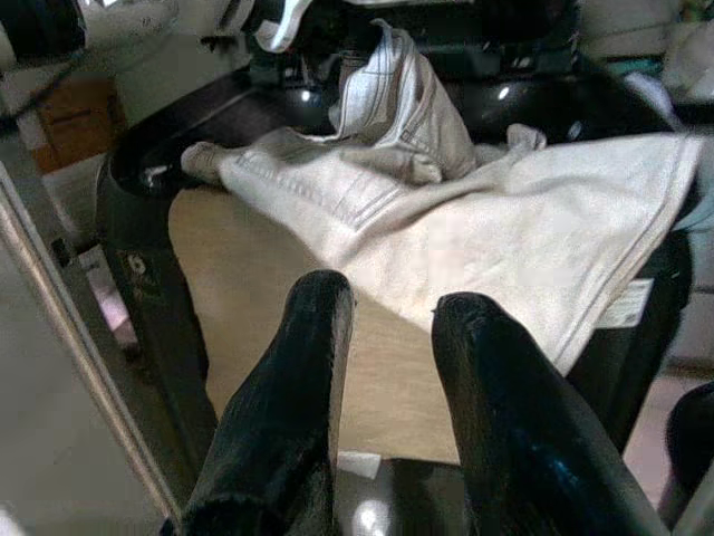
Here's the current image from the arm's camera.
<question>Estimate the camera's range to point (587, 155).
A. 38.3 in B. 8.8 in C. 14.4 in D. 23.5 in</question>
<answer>C.</answer>
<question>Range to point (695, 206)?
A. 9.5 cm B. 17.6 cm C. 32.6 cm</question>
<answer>C.</answer>
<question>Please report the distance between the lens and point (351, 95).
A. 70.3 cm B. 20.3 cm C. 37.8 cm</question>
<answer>C.</answer>
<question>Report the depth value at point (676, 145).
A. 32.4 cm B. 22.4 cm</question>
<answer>A.</answer>
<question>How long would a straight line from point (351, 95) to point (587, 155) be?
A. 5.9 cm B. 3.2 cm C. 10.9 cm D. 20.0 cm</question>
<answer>D.</answer>
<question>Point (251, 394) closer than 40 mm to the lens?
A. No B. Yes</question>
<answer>A.</answer>
